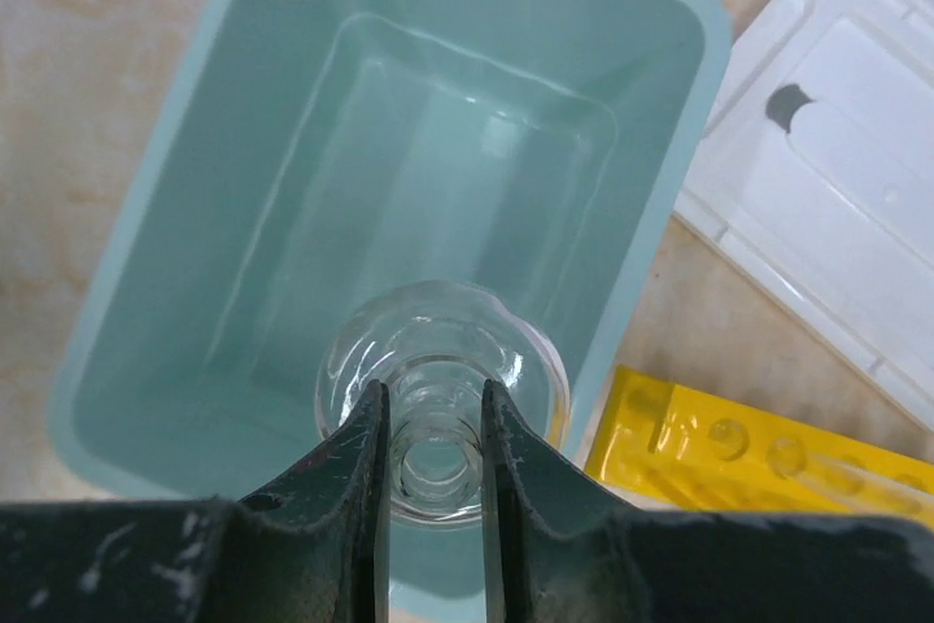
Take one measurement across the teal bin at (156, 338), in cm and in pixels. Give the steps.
Actual size ~ 22.7 cm
Edge pixels: (109, 248), (655, 248)
Size in the image = 655 - 109 = 546 px
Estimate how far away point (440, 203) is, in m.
0.374
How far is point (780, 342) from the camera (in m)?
0.375
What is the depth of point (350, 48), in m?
0.350
